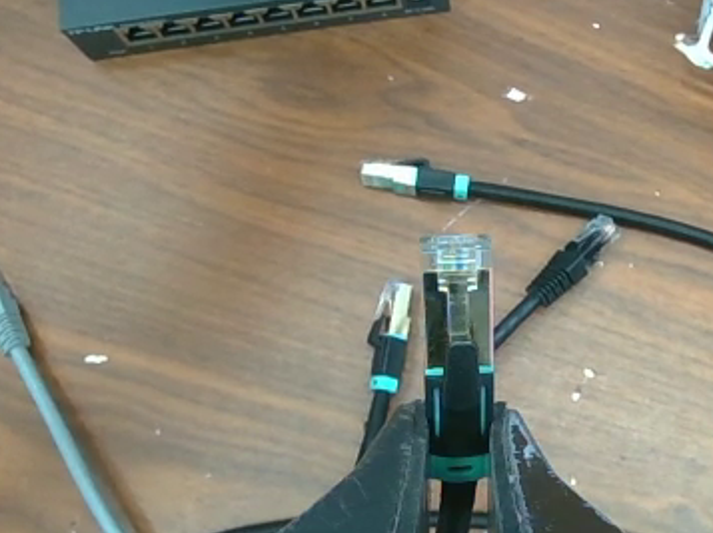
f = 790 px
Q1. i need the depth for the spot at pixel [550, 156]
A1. About 32.1 cm.

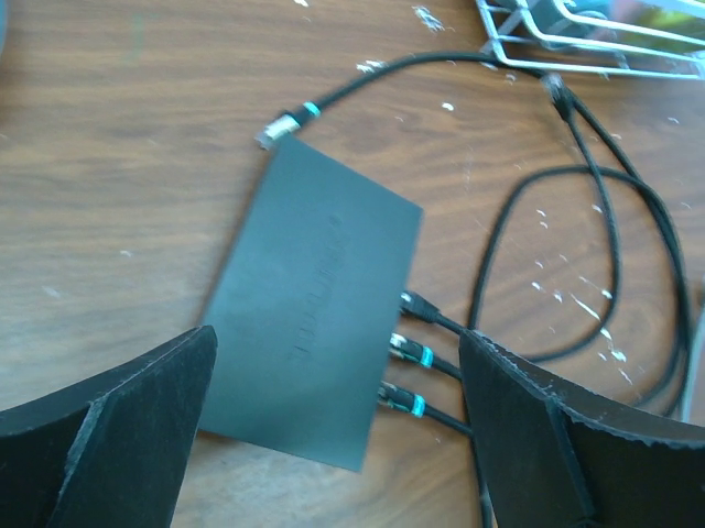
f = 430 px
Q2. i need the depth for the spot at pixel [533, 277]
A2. About 34.1 cm.

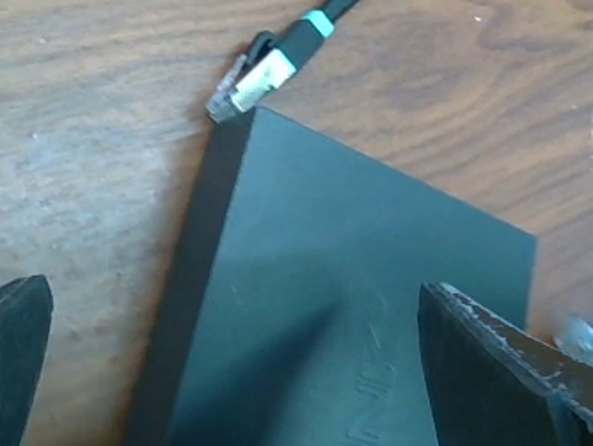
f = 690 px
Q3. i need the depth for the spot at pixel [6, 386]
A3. About 12.4 cm.

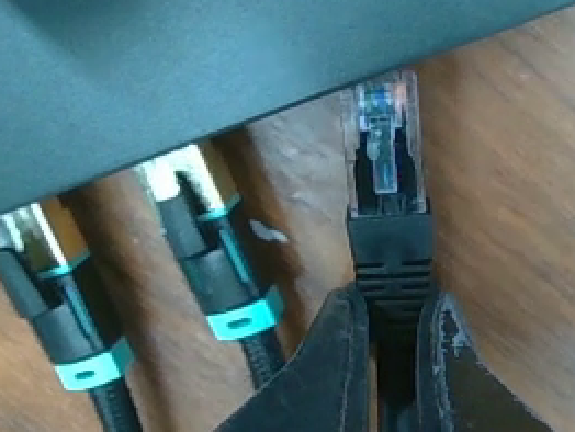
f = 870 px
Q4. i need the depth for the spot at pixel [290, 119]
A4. About 14.5 cm.

